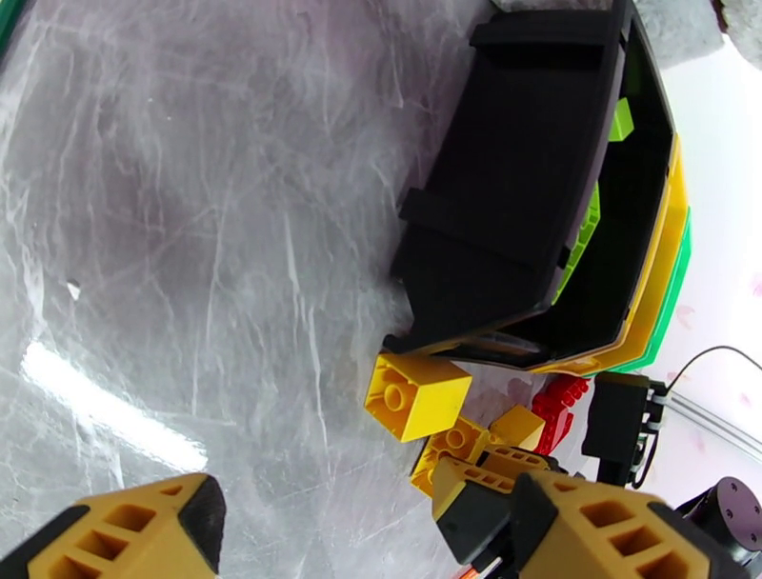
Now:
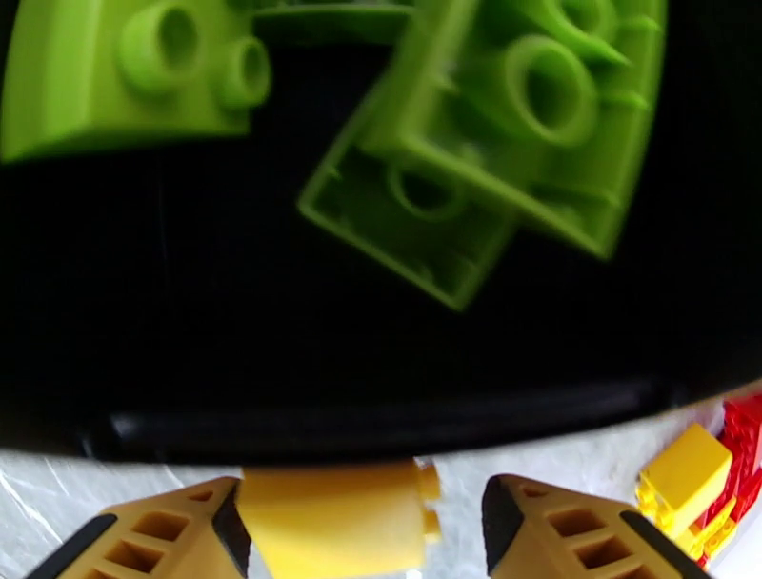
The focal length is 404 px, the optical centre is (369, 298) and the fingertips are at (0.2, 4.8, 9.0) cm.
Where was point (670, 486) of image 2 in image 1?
[511, 432]
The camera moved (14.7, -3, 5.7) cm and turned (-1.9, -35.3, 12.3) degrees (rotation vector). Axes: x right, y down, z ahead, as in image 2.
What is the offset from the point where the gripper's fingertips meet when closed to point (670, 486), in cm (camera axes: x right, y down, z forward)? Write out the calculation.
In image 1: (511, 432)
Lens distortion: too large to triangulate
Estimated depth ≈ 11.5 cm
Right of the camera ≈ 12.7 cm
Down from the camera ≈ 7.9 cm
From the fingertips = (right, down, depth) − fingertips = (12.7, 7.9, 11.5) − (0.2, 4.8, 9.0) = (12.5, 3.1, 2.5) cm
Between the fingers? no
